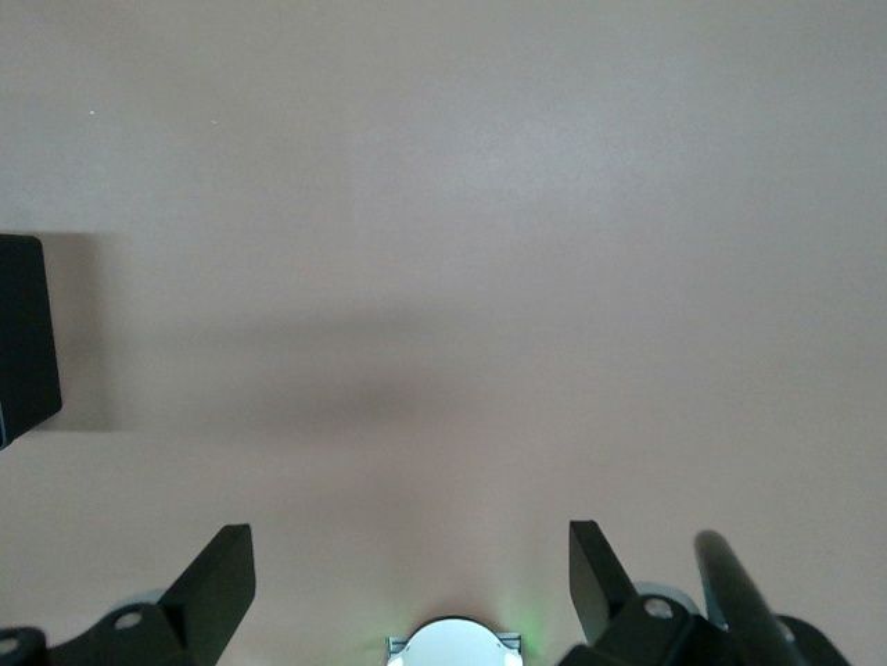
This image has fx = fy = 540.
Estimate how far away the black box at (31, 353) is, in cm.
62.8
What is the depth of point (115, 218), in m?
0.638
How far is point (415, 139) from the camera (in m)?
0.615
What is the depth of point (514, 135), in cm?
61.2
